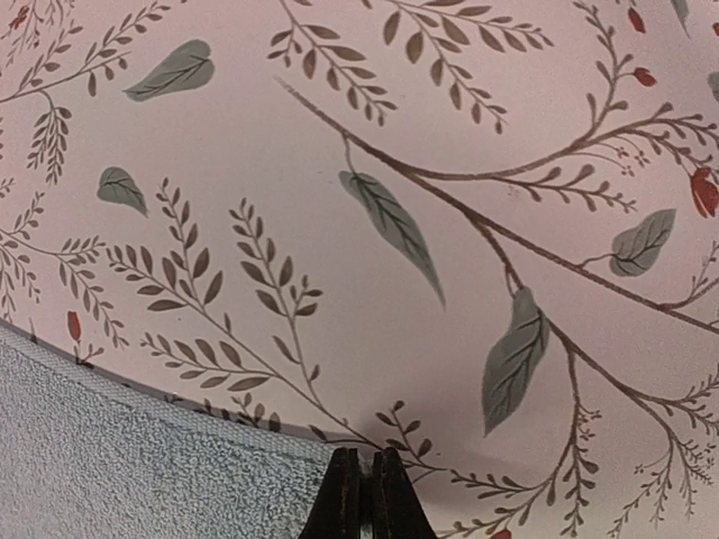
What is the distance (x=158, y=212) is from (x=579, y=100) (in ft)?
0.409

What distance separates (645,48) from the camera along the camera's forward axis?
0.089m

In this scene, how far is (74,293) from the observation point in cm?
10.1

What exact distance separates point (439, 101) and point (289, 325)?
0.231ft

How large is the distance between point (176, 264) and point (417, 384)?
2.86 inches

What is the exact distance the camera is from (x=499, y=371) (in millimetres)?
94

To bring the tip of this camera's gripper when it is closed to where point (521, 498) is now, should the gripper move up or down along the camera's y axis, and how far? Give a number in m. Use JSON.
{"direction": "down", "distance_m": 0.018}

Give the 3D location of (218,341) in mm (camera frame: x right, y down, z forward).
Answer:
(-39, 21, 98)

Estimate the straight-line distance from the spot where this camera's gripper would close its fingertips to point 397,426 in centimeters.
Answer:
1.3

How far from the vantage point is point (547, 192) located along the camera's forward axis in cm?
9.2

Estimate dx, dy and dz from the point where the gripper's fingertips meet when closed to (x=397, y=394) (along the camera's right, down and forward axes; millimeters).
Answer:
(8, -19, 2)

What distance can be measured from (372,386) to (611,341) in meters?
0.069

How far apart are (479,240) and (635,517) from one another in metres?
0.118

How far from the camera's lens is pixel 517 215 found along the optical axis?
0.304ft

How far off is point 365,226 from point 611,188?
71mm

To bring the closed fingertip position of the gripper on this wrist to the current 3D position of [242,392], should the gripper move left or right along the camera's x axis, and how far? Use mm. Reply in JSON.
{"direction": "left", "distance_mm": 34}

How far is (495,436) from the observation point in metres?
0.094

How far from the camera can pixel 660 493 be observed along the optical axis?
3.58 inches

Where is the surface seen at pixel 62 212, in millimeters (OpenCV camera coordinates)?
(-100, -18, 100)

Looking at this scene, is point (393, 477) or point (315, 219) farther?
point (315, 219)

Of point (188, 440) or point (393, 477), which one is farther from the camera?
point (188, 440)

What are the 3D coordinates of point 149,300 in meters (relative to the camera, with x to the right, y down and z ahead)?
(-0.061, 0.010, 0.099)

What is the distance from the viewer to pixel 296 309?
96 millimetres

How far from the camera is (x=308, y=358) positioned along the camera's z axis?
97 mm
